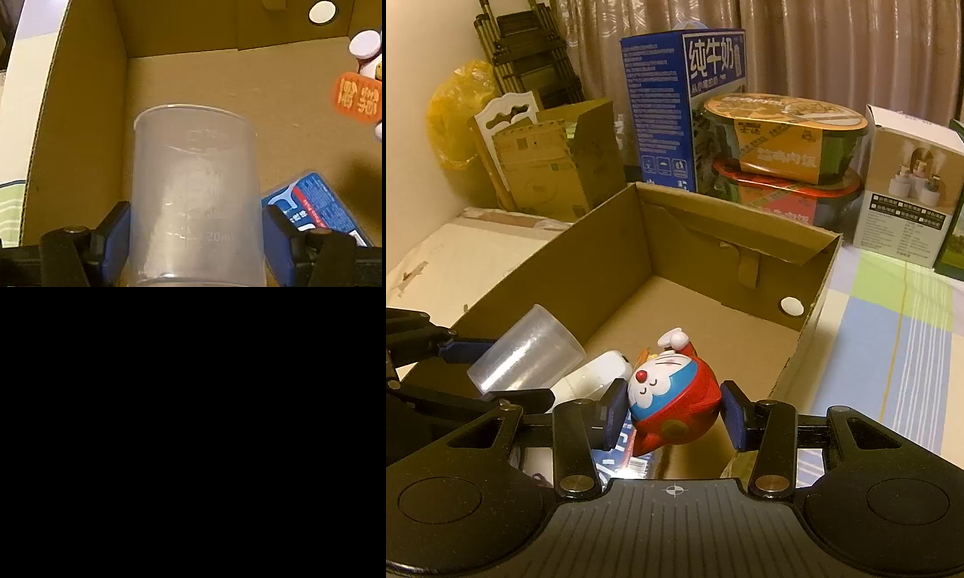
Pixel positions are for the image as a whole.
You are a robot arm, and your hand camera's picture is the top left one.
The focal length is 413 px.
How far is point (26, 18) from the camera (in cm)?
42.6
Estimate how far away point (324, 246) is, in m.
0.094
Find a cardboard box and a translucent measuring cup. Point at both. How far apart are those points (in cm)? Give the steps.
Cardboard box: at (77, 71), depth ~ 21.6 cm
Translucent measuring cup: at (196, 204), depth ~ 13.6 cm
Difference across the image ~ 8.4 cm
Depth difference = 21.6 - 13.6 = 8.0 cm
Straight-line distance = sqrt(difference across the image**2 + depth difference**2) = sqrt(8.4**2 + 8.0**2) = 11.6 cm
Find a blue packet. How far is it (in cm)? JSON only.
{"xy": [320, 204], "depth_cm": 23.3}
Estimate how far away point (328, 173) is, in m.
0.280
